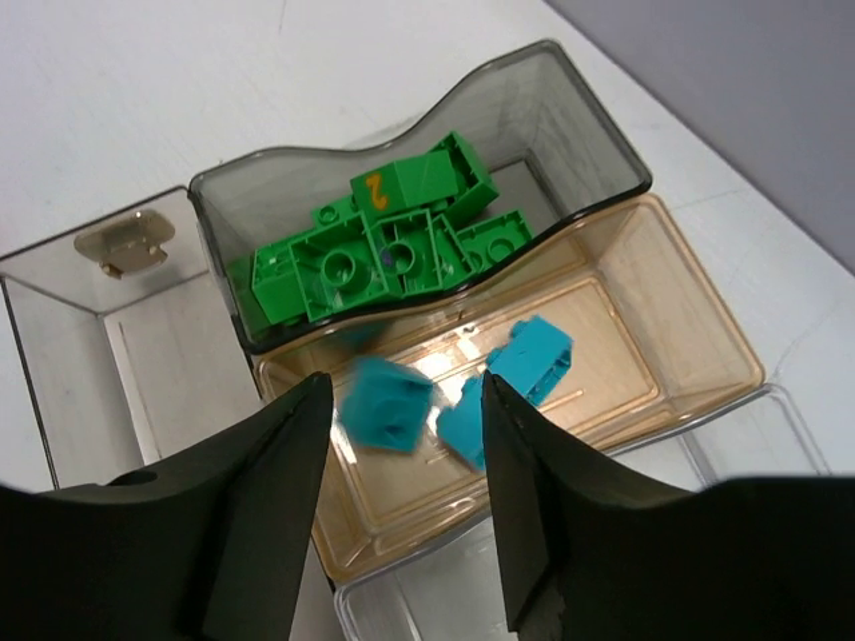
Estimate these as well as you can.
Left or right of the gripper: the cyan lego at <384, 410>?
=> left
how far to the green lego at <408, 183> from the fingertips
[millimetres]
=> 95 millimeters
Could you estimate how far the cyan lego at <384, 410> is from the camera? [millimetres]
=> 222 millimeters
